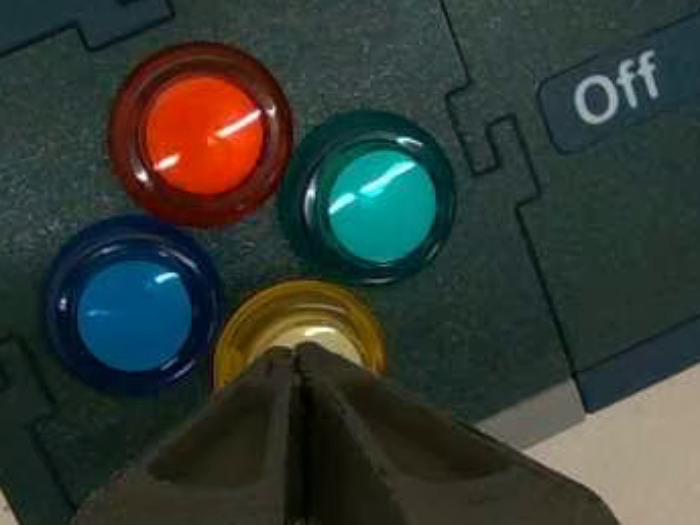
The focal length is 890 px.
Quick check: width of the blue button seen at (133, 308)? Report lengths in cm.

3.2 centimeters

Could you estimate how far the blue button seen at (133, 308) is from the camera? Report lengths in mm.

154 millimeters

